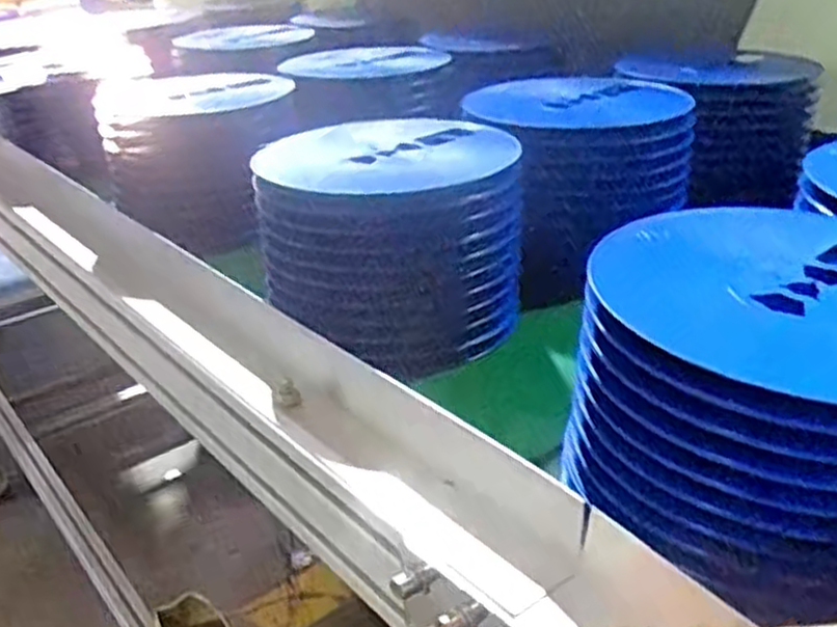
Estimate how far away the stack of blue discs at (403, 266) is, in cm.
55.8
